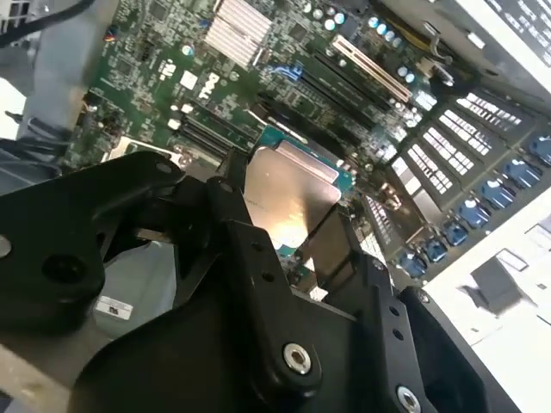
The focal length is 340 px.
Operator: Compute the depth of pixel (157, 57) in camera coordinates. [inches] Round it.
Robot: About 12 inches
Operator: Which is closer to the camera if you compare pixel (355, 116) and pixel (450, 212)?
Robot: Pixel (450, 212)
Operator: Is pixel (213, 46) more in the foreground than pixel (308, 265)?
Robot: Yes
